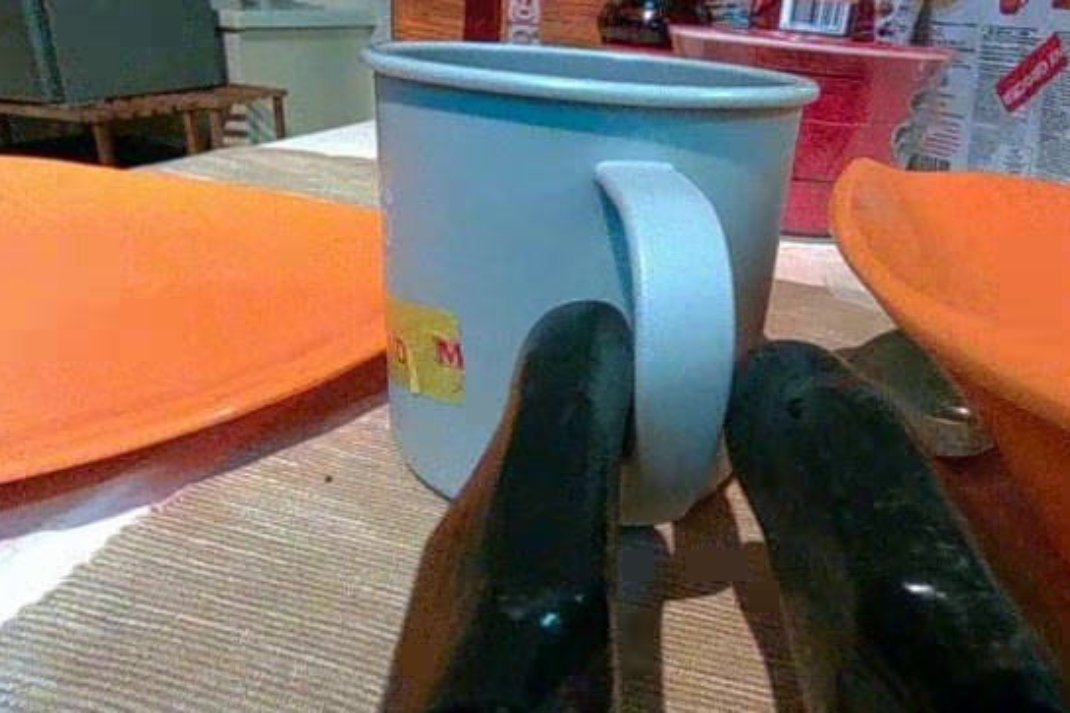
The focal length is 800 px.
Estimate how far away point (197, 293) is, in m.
0.221
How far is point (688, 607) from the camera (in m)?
0.126
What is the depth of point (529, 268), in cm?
12.9
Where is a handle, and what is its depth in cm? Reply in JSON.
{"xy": [670, 319], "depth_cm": 9.5}
